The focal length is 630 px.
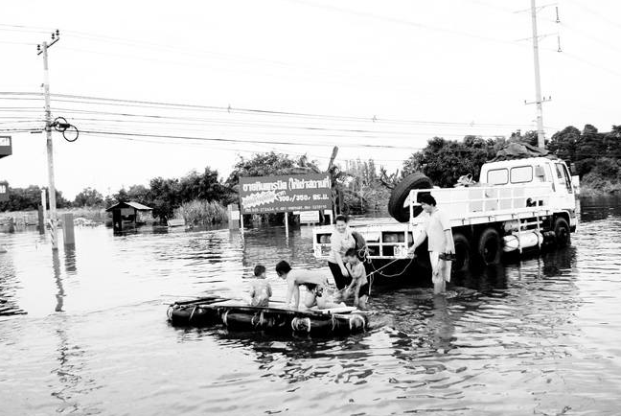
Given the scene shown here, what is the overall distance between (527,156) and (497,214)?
6.42 m

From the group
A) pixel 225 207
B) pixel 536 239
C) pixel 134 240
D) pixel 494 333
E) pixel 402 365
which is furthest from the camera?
pixel 225 207

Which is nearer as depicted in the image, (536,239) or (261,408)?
(261,408)

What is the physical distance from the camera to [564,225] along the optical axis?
21517 mm

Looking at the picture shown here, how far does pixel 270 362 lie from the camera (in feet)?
27.1

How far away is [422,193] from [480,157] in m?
35.7

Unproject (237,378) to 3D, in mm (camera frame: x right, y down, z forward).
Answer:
(-897, 2078, 7619)

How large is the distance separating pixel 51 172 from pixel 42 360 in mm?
25784

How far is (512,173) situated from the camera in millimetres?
21512

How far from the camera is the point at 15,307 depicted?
13.6 m

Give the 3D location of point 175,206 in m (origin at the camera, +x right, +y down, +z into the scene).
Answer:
(-13.38, -0.14, 61.86)

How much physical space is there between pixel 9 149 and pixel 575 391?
46.6 meters

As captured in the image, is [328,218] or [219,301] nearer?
[219,301]

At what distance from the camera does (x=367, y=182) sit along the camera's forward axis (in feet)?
178

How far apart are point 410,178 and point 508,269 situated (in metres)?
3.60

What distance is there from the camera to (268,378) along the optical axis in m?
7.57

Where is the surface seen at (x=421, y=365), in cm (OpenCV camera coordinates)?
(136, 194, 771)

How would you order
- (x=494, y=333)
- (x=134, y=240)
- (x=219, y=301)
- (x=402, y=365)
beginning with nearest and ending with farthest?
(x=402, y=365)
(x=494, y=333)
(x=219, y=301)
(x=134, y=240)

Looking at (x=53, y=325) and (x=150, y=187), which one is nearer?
(x=53, y=325)

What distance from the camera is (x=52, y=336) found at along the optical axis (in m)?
10.4

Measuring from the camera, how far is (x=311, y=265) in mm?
19126

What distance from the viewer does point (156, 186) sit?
209 feet

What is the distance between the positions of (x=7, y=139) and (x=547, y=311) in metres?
44.0
